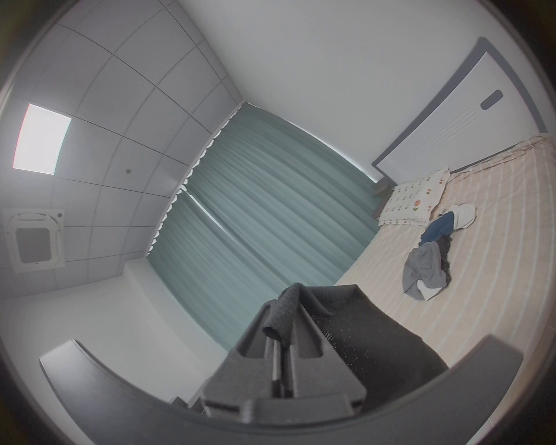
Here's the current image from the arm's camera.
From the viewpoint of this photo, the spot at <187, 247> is 2.10 m away.
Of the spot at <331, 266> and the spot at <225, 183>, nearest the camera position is the spot at <331, 266>.
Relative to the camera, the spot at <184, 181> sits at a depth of 2.13 m.
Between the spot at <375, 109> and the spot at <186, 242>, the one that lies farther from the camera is the spot at <186, 242>.
